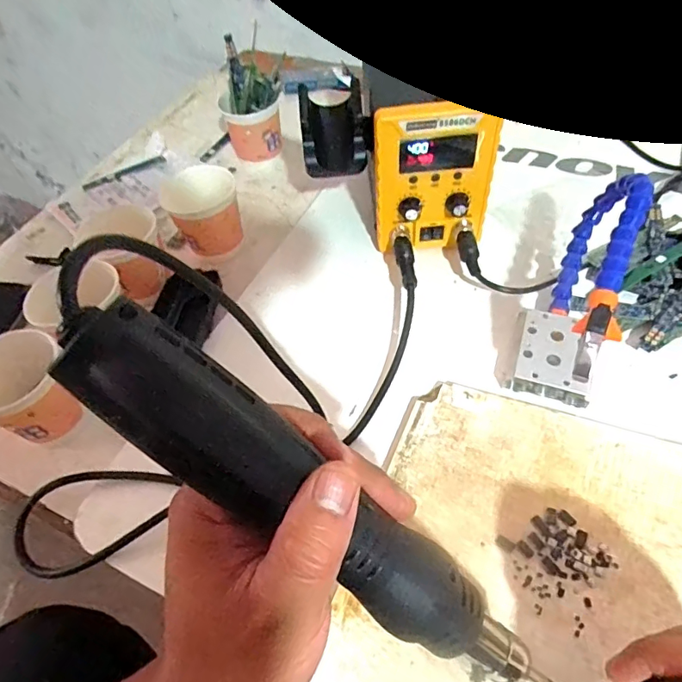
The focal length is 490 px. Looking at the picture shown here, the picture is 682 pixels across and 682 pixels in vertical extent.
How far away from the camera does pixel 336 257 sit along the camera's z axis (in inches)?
18.65

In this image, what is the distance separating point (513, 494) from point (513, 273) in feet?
0.682

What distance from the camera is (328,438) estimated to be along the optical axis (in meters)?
0.200

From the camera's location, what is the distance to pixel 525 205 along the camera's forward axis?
0.492 meters

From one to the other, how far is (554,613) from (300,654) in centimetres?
17.2

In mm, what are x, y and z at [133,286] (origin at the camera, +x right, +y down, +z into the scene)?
(-178, -47, 424)

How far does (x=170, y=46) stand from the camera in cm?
90.6

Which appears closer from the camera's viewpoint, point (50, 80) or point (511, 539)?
point (511, 539)

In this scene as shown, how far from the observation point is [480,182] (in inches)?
16.02

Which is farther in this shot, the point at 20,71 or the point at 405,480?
the point at 20,71

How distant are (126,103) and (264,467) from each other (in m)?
1.137

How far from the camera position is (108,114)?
43.67 inches

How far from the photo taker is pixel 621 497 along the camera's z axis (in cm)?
30.9

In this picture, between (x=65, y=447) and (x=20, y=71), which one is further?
(x=20, y=71)

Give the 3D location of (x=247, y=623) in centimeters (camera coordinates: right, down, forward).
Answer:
(-3.2, 9.8, 17.1)

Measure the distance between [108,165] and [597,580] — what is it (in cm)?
64.2

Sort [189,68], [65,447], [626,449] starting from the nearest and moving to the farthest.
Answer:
[626,449]
[65,447]
[189,68]

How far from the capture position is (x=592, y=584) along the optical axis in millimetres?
280

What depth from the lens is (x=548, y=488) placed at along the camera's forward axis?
31.4cm

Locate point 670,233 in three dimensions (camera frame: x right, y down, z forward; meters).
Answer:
(0.287, -0.093, 0.431)

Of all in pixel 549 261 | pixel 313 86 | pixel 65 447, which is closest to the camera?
pixel 65 447

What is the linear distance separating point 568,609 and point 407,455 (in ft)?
0.407

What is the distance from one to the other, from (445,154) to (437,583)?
31.2 centimetres
